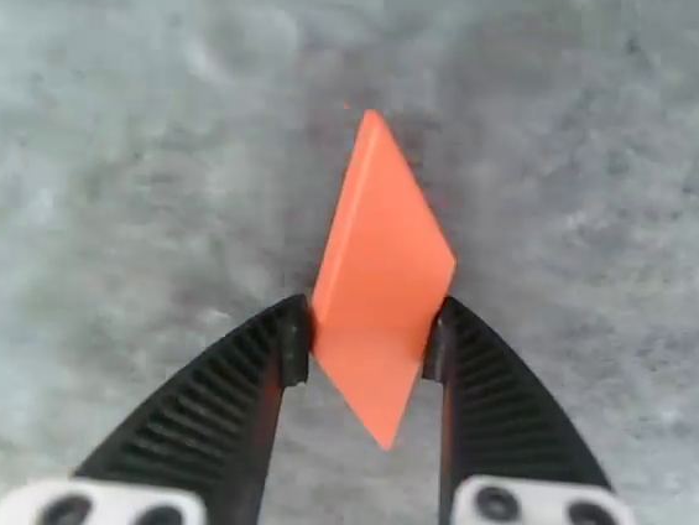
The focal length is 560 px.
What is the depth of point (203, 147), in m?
0.117
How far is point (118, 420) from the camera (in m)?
0.145
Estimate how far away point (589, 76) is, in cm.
10.9
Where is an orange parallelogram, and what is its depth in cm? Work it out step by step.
Location: (386, 271)
Opposite edges: (322, 264), (444, 297)
Span in the image = sqrt((444 - 322)^2 + (297 - 264)^2) = 126 px
Physical span: about 2.6 cm
Distance = focal length * physical span / span in the image = 560 * 2.6 / 126 = 11.6 cm
